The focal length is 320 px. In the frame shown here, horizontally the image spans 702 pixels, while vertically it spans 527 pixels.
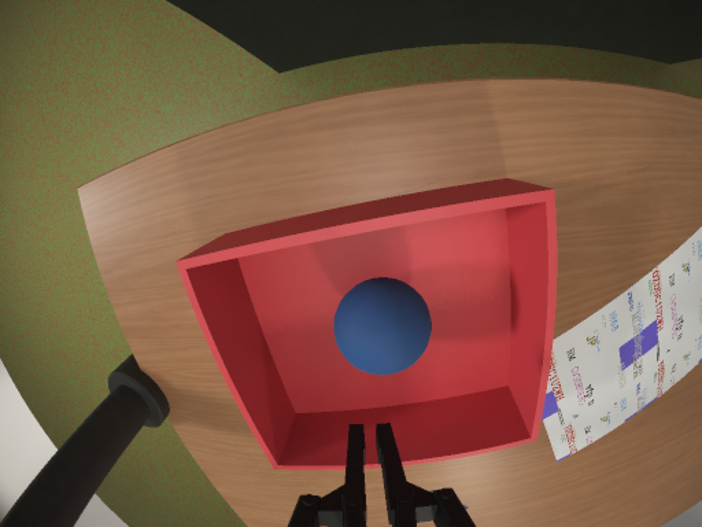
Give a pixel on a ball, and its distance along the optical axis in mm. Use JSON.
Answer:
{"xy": [383, 325], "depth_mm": 184}

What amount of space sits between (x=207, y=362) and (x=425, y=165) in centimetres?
27.0

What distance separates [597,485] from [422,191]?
0.542 m

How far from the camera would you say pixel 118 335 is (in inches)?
59.95

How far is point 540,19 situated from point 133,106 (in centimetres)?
159.7

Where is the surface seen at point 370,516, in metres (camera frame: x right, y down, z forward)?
(0.029, 0.364, 0.365)

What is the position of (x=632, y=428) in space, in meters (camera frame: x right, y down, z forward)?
(0.384, 0.225, 0.280)

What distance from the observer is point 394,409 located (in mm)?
276

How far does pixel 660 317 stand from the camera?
0.227 metres

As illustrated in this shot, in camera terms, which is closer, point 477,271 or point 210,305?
point 210,305

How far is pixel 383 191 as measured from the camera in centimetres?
22.3

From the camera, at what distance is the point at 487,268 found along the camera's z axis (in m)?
0.230

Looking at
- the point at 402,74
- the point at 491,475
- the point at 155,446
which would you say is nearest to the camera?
the point at 491,475

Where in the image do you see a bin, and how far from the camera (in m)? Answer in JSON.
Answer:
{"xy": [465, 294], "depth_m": 0.238}

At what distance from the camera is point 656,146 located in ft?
0.588

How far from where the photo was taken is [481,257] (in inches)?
8.96

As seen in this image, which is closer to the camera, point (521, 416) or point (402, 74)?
point (521, 416)

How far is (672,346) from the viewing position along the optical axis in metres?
0.236

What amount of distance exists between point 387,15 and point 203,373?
34.50 inches
